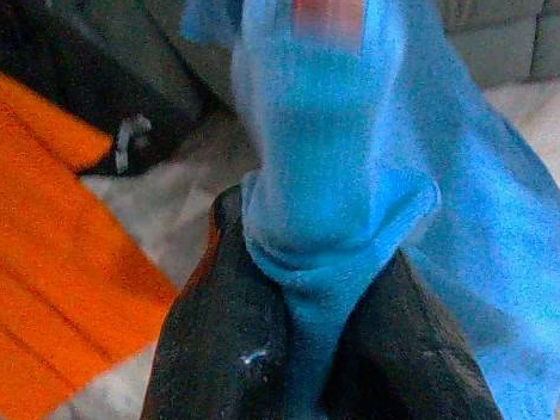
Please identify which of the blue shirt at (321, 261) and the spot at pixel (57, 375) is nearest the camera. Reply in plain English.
Between the blue shirt at (321, 261) and the spot at pixel (57, 375), the one that comes first in depth is the blue shirt at (321, 261).
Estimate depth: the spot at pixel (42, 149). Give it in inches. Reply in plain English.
The range from the camera to the spot at pixel (42, 149) is 28.7 in.
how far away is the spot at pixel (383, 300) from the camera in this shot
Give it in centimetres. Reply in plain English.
The spot at pixel (383, 300) is at a depth of 6.3 cm.
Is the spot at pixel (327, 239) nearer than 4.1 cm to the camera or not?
no
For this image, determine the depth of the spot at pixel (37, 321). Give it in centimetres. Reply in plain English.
The spot at pixel (37, 321) sits 79.4 cm from the camera.
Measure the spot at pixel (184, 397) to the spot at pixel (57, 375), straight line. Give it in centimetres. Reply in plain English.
The distance separating the spot at pixel (184, 397) and the spot at pixel (57, 375) is roughly 90.6 cm.
